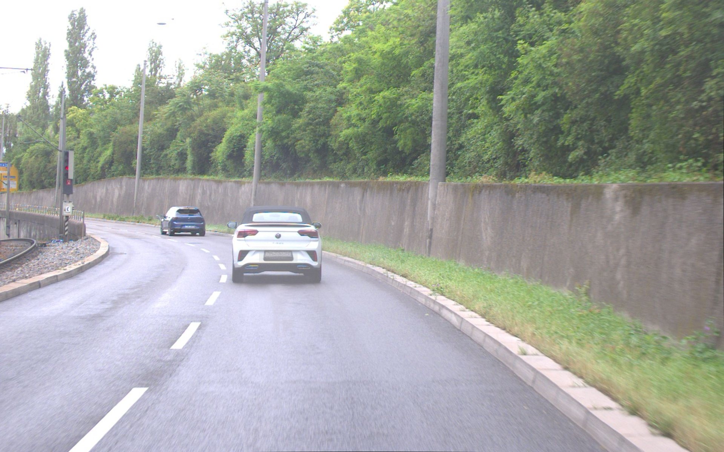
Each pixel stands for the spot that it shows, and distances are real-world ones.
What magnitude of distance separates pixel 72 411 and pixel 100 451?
1.65m

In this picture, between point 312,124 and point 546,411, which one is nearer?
point 546,411

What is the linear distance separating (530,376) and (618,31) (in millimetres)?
9782

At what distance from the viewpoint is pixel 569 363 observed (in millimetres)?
10847

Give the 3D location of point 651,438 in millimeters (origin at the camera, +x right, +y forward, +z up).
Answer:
(1724, 7648, -1275)

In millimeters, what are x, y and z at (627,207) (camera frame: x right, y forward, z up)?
(3045, 14705, 155)

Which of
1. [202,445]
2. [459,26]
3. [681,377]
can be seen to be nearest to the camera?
[202,445]

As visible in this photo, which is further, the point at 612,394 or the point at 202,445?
the point at 612,394

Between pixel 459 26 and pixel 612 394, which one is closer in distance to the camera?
pixel 612 394

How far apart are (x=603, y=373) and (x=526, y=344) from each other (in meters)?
2.80

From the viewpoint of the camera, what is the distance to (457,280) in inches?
808

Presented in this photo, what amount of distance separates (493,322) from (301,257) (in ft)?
31.4

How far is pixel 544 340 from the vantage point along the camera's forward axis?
1253 cm

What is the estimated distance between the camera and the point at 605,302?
1506 centimetres

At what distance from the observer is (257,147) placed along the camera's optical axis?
67.9m

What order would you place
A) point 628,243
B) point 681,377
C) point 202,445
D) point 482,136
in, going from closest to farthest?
point 202,445 < point 681,377 < point 628,243 < point 482,136

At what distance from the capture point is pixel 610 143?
22.5 metres

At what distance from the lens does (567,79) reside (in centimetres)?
2270

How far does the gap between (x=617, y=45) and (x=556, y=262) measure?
3.64m

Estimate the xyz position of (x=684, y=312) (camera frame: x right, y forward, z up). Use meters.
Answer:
(3.02, 12.02, -0.84)

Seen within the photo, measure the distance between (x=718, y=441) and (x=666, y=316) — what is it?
226 inches

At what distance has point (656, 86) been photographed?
17043 millimetres

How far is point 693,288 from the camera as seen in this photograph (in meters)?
11.8
